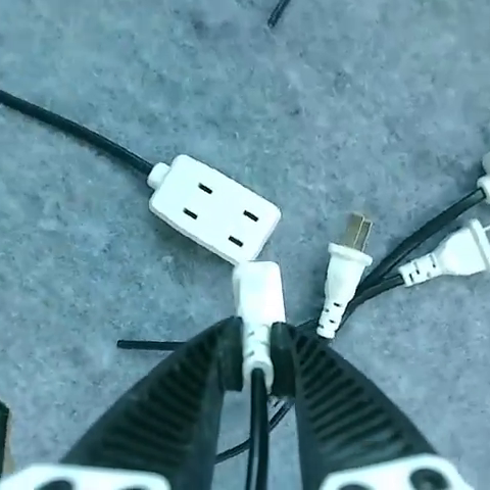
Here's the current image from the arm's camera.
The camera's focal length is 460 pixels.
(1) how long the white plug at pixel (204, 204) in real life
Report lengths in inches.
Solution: About 2.3 inches.
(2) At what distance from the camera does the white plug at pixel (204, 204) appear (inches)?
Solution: Somewhere near 7.3 inches.
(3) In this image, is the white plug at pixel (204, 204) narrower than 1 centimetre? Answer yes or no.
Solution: No
